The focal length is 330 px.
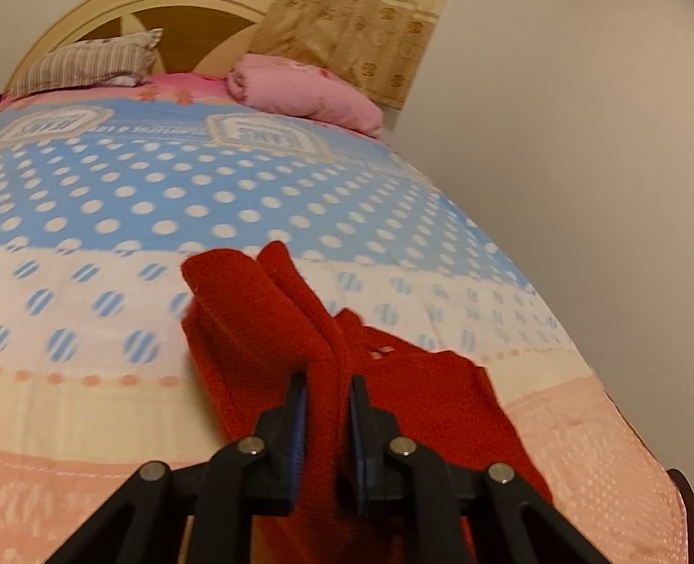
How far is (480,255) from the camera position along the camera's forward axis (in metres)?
0.633

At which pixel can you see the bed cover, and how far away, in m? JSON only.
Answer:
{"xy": [71, 236], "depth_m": 0.261}

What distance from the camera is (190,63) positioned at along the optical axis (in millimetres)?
1053

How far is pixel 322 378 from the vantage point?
11.3 centimetres

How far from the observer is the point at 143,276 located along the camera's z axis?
10.47 inches

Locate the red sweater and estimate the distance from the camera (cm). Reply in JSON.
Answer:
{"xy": [282, 322], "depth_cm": 13.2}

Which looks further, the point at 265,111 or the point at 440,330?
the point at 265,111

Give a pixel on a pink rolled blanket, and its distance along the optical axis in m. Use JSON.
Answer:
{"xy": [304, 94], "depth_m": 0.940}

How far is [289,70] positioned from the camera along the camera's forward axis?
3.427 feet

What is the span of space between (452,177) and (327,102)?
92.8cm

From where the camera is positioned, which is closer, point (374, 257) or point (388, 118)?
point (374, 257)

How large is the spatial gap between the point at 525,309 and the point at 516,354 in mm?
163

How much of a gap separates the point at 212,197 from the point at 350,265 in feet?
0.706

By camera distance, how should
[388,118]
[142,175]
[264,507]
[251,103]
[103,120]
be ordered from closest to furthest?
[264,507], [142,175], [103,120], [251,103], [388,118]

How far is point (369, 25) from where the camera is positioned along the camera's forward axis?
1.181 meters

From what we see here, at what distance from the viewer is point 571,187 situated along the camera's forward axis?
3.749 ft

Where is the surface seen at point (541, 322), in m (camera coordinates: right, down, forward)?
(0.371, 0.070, 0.535)

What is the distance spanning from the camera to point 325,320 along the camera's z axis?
136 millimetres

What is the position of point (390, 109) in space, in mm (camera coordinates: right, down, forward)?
(263, -991, 1670)

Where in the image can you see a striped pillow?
[88, 64]

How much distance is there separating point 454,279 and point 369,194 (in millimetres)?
249
